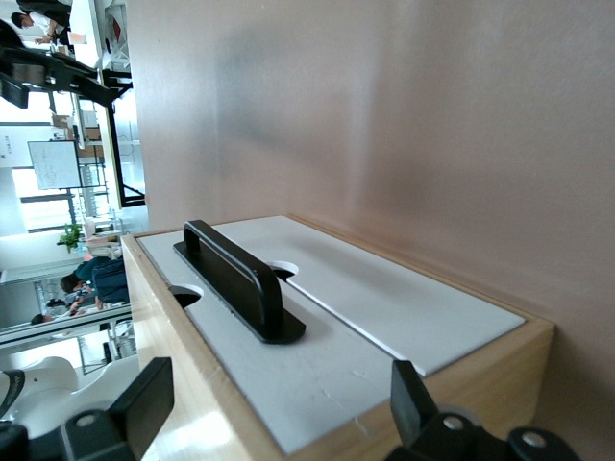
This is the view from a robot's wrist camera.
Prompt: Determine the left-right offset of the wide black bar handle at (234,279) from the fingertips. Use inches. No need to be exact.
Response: Something like 2 inches to the left.

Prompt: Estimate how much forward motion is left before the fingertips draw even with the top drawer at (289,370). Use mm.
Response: Still 22 millimetres.

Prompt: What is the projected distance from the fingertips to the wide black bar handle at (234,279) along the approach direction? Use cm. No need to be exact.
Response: 12 centimetres along the approach axis.

